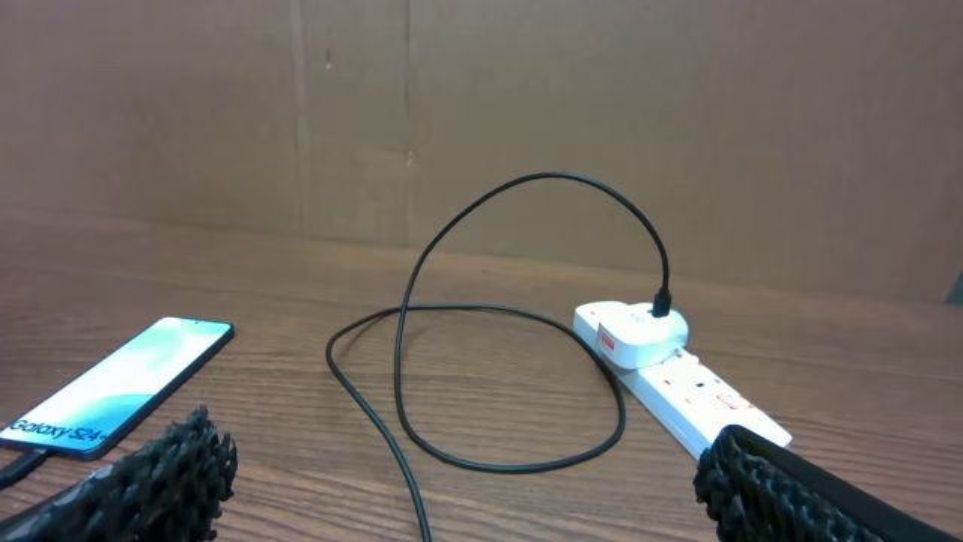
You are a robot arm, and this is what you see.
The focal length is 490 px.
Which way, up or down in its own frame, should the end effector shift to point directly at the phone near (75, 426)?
For pointing at the phone near (75, 426), the required vertical shift in the end effector's frame is down.
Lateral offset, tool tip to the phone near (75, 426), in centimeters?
The TCP must translate sideways to align with the phone near (75, 426), by 27.5 cm left.
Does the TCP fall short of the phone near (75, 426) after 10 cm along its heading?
Yes
